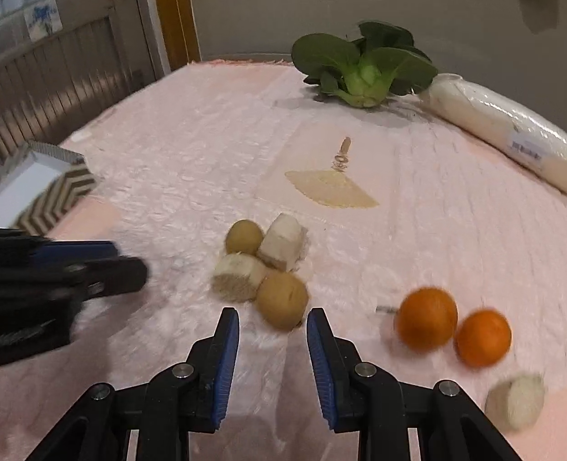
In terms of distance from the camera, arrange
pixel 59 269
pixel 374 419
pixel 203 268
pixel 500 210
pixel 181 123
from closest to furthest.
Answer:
pixel 374 419 → pixel 59 269 → pixel 203 268 → pixel 500 210 → pixel 181 123

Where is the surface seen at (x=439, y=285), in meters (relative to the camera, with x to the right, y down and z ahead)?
(0.096, 0.033, 0.151)

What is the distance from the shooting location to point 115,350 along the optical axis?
5.01 inches

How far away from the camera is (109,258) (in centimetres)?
11.7

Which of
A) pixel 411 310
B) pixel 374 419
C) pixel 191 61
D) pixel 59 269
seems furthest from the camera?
pixel 191 61

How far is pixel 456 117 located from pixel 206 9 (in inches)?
26.72

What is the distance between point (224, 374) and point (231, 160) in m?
0.201

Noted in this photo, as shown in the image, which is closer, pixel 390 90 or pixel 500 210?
pixel 500 210

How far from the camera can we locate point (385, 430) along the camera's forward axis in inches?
1.97

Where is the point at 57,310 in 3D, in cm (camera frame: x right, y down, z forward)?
(-6.8, 2.3, 6.1)

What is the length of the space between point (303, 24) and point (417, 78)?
40.1 cm

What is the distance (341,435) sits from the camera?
10.0 centimetres

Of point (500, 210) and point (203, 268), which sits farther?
point (500, 210)

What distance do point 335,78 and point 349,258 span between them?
0.244 metres

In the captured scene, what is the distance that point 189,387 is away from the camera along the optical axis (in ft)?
0.222

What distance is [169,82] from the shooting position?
45.9 centimetres

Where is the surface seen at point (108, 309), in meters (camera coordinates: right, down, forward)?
(-0.109, 0.049, 0.145)

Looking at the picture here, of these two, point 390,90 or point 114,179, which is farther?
point 390,90

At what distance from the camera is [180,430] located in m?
0.050

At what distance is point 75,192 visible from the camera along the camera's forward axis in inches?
8.37

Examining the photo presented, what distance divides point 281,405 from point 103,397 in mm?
82

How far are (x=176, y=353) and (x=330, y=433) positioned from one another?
88 millimetres

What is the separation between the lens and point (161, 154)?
26.2 centimetres
